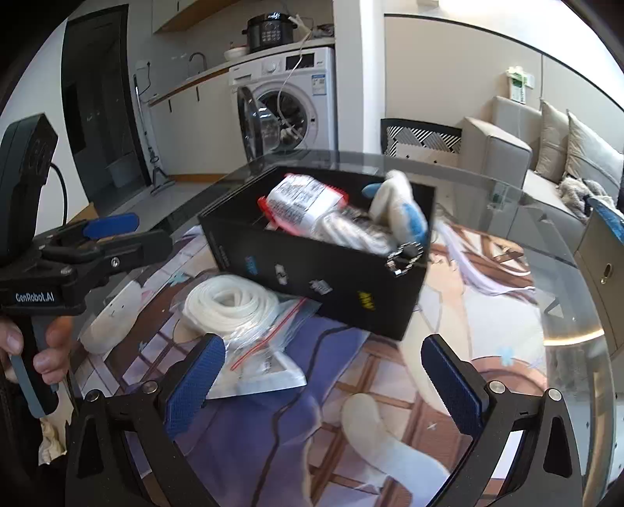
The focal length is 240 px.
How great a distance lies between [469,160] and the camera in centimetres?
87.9

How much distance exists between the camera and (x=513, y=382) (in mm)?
124

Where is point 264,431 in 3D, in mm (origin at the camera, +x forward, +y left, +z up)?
(122, 37, -101)

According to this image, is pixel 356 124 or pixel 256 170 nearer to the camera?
pixel 256 170

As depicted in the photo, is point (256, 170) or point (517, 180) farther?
point (517, 180)

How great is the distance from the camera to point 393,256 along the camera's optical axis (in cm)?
12.3

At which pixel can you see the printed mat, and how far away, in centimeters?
[390, 382], 14.3 centimeters

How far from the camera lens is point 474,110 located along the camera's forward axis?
99.8 cm

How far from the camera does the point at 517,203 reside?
37.8cm

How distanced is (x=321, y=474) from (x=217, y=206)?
21.5cm

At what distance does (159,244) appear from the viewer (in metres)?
0.11

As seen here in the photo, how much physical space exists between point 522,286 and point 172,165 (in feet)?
7.94

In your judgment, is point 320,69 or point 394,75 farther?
point 394,75

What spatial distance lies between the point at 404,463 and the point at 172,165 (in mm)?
2423

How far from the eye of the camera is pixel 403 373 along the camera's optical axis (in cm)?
14.7

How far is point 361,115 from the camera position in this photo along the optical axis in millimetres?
928

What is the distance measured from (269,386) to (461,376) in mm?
106

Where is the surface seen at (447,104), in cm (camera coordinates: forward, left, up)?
(106.8, -76.5, 102.2)
